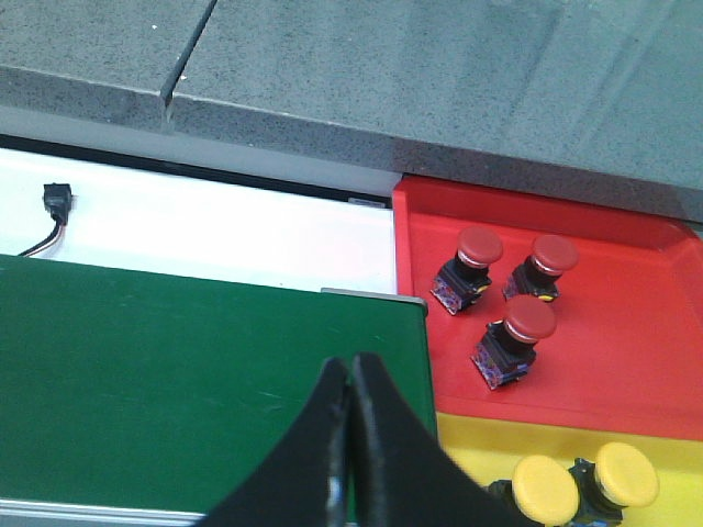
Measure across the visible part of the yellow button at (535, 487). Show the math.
True span ~ 3.6 cm
Endpoints: (512, 481), (577, 498)
Span in pixels = sqrt((577 - 512)**2 + (498 - 481)**2) = 67 px
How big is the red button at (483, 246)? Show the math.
True span ~ 3.6 cm
Endpoints: (458, 246), (502, 246)
Span in pixels = 502 - 458 = 44 px
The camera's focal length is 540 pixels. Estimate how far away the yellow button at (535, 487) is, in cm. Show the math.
Distance from the camera = focal length * true span / span in pixels = 540 * 3.6 / 67 = 29.0 cm
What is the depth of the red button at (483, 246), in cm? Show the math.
Distance from the camera = focal length * true span / span in pixels = 540 * 3.6 / 44 = 44.2 cm
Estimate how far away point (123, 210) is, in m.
0.488
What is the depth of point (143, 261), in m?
0.453
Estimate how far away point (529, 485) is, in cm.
30.5
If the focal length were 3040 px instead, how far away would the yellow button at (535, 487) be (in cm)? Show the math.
Distance from the camera = focal length * true span / span in pixels = 3040 * 3.6 / 67 = 163.3 cm
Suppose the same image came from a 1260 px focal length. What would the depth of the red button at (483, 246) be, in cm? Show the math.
Distance from the camera = focal length * true span / span in pixels = 1260 * 3.6 / 44 = 103.1 cm
